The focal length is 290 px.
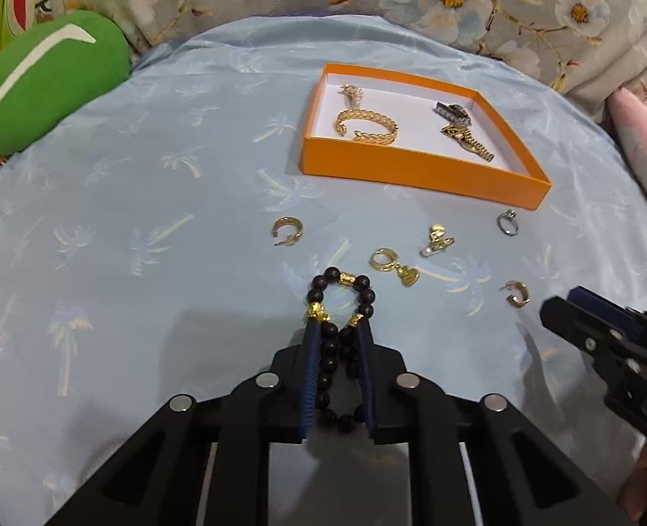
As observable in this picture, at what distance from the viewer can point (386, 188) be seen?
19.8 centimetres

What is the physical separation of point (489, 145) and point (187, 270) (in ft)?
1.026

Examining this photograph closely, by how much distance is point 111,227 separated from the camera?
159 mm

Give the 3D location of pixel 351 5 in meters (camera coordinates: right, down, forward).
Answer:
(0.043, -0.454, 0.355)

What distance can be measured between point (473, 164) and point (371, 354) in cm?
15.9

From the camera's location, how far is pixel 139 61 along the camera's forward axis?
0.380m

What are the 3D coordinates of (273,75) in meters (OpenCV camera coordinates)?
(-0.073, -0.257, 0.332)

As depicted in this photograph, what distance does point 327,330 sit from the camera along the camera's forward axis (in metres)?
0.123

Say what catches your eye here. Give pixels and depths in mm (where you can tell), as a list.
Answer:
- pearl charm [438,242]: 168 mm
- orange tray [424,176]: 192 mm
- gold chain bracelet [367,127]
- gold pendant earring [392,264]: 154 mm
- blue palm-print cloth [127,251]: 149 mm
- green cushion [43,83]

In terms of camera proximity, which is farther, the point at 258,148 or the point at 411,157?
the point at 258,148

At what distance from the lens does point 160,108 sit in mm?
270

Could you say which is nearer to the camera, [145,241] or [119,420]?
[119,420]

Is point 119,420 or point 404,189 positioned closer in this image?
point 119,420

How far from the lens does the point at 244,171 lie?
201 mm

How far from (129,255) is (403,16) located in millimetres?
563

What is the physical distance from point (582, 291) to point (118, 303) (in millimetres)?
271

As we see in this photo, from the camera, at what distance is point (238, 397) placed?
7.2cm

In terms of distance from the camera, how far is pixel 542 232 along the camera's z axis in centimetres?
18.6
